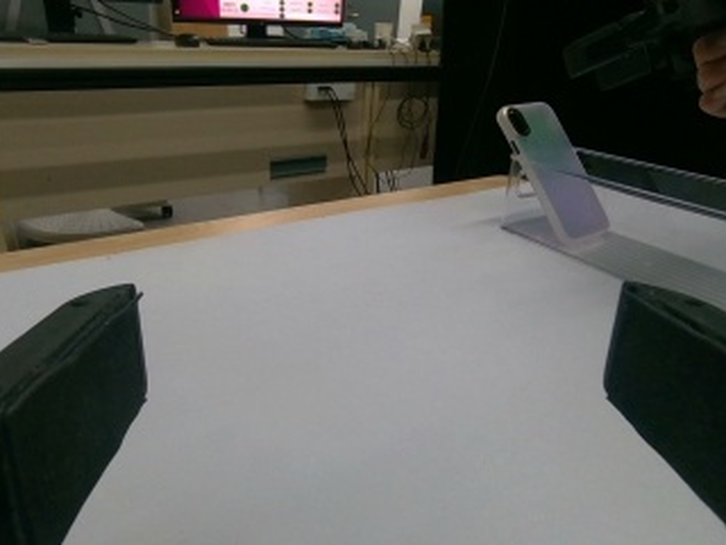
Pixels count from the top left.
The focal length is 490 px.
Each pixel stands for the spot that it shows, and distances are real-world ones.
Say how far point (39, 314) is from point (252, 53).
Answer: Just about 43.3 inches.
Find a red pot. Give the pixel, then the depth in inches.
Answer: The camera can't see the red pot from here.
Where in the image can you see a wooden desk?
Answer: (178, 137)
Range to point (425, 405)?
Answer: It's about 10.1 inches away.
